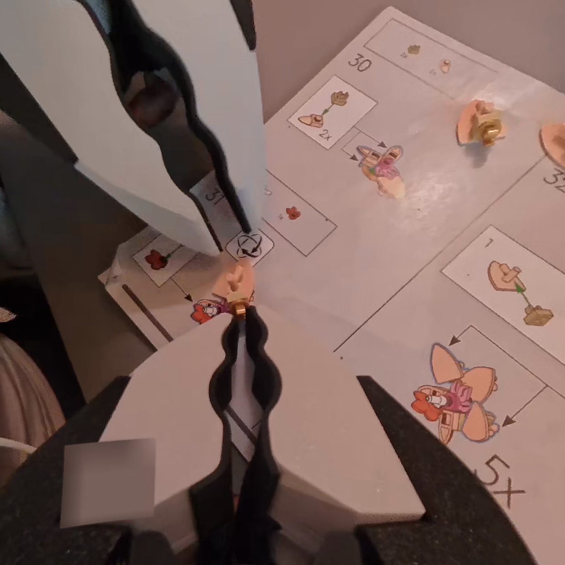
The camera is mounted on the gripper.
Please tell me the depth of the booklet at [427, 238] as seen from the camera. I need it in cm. 14.9 cm
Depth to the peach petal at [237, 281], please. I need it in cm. 15.1 cm
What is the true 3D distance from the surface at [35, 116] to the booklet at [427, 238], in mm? 136 mm
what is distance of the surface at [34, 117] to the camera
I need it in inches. 4.4 in
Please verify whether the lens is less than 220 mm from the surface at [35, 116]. yes
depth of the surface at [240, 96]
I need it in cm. 13.2 cm
